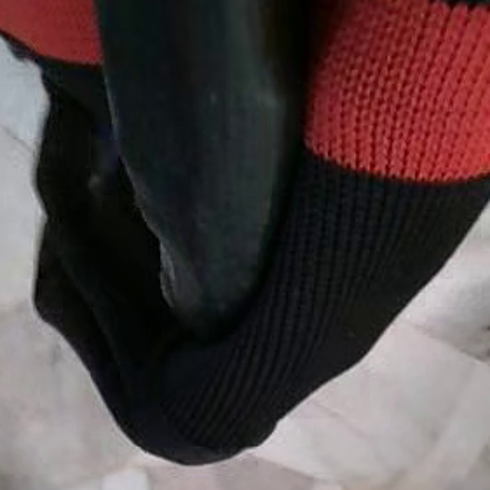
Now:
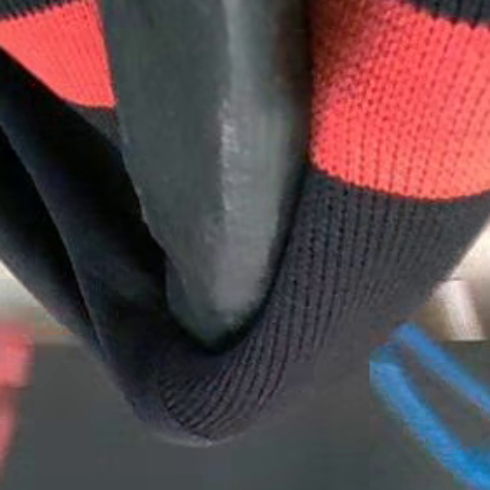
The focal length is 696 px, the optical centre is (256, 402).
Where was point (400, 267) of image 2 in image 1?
on the gripper
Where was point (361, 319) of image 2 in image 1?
on the gripper
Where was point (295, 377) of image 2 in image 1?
on the gripper
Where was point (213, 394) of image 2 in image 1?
on the gripper
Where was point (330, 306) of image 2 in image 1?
on the gripper
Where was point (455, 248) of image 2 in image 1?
on the gripper
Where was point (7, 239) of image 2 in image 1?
on the gripper
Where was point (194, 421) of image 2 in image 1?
on the gripper
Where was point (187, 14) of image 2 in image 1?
on the gripper
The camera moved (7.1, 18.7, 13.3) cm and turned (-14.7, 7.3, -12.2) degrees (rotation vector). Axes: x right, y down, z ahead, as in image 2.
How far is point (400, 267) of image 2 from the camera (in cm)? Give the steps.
Same point in image 1: it moves with the camera, so can't triangulate
Depth by eye ≈ 6.2 cm
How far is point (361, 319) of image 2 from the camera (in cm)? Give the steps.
Same point in image 1: it moves with the camera, so can't triangulate
Depth by eye ≈ 6.7 cm
